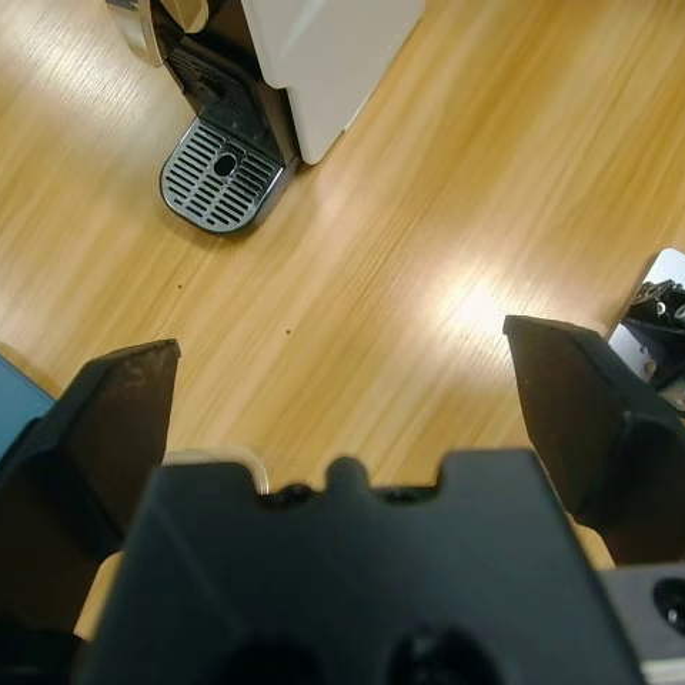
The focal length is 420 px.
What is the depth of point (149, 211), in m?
0.354
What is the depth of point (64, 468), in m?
0.074
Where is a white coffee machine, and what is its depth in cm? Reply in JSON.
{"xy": [274, 74], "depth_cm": 23.5}
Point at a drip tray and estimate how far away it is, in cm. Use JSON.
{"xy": [217, 181], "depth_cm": 32.8}
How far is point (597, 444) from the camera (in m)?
0.081
